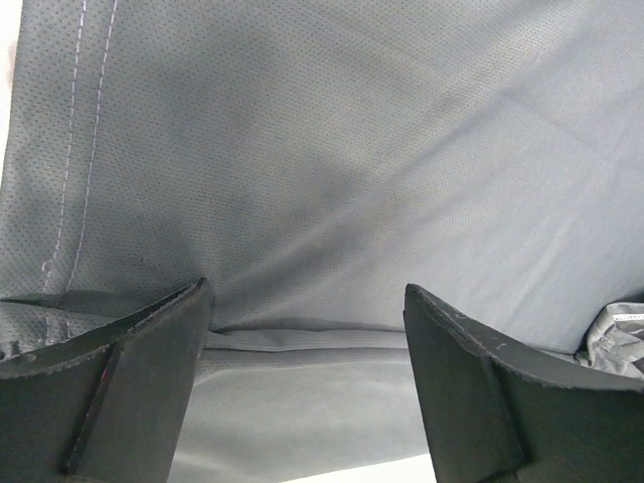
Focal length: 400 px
Prompt: Give me the depth of the pale tag located at (631, 317). (Unit: centimetres)
Response: 32.1 centimetres.

Prompt: Estimate depth: pixel (124, 189). (Unit: centimetres)
Response: 12.2 centimetres.

Prompt: Depth of pixel (473, 37) from the viewer (centimetres)?
Response: 14.9 centimetres.

Prompt: between pixel (89, 100) and pixel (310, 225) which is further from camera
Response: Pixel (310, 225).

Prompt: Are the camera and pixel (368, 165) separated by more than 20 centimetres? True or false?
Response: False.

Prompt: Where along the depth axis is pixel (412, 311), counting from the camera (centimetres)?
Response: 13.7 centimetres.

Prompt: What's the depth to pixel (232, 277) (centimetres)?
Response: 15.4 centimetres.

Prompt: For the log: distance between the pale tag located at (631, 317) and pixel (89, 100) (centimetres)?
Response: 39.7 centimetres.

